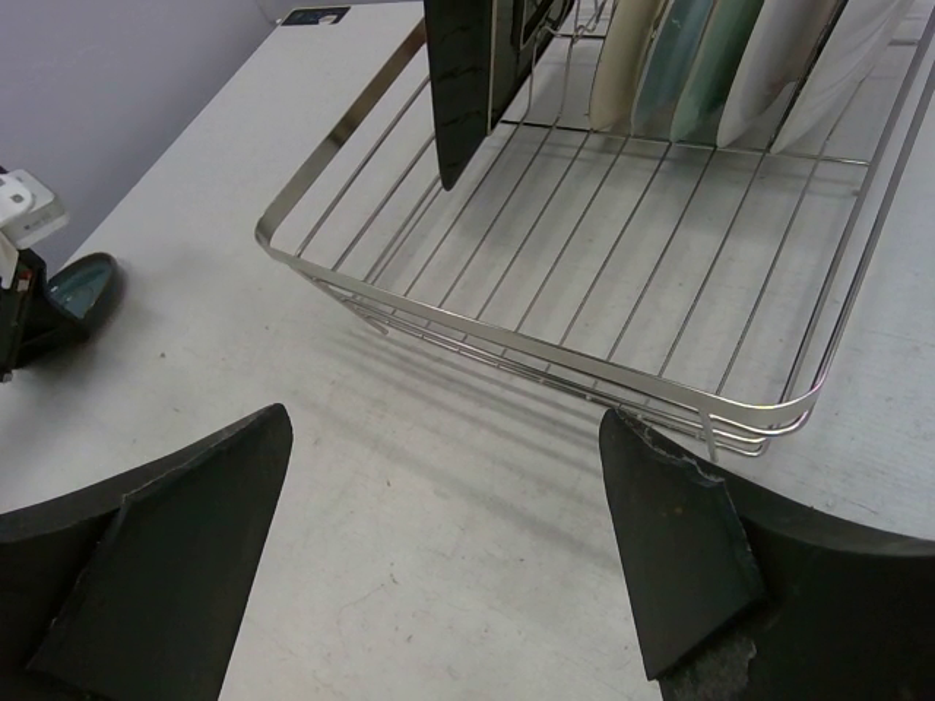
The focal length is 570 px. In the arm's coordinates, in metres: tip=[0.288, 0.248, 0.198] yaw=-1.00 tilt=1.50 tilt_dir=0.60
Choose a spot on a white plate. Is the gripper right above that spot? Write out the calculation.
White plate: at (849, 37)
Where the gripper would land: (577, 584)
Error right in the image ≈ 0.167 m
Error up in the image ≈ 0.190 m
Image right, in the arm's axes = (cos(yaw), sin(yaw)) = (cos(-1.00), sin(-1.00)) = (0.540, -0.841)
Image up, in the arm's axes = (-sin(yaw), cos(yaw)) = (0.841, 0.540)
Move = error right × image right + error up × image up = 0.167 × (0.540, -0.841) + 0.190 × (0.841, 0.540) = (0.250, -0.038) m
Target = tip + move = (0.288, 0.248) + (0.250, -0.038) = (0.538, 0.210) m
Distance to move = √(0.250² + (-0.038)²) = 0.253 m
Lined up (within 0.02 m)? 0.253 ≥ 0.02, so no
